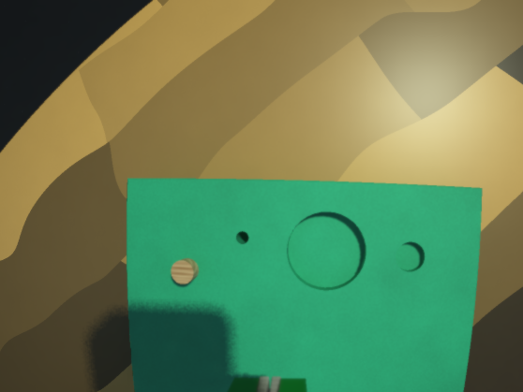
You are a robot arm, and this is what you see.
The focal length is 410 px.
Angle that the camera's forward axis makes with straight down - 9°
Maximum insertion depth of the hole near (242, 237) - 0.4 inches
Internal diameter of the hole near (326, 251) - 1.1 inches
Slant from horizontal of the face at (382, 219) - 0°
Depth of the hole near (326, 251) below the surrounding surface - 0.2 inches
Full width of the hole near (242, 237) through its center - 0.2 inches
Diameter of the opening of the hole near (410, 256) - 0.4 inches
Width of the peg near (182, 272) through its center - 0.3 inches
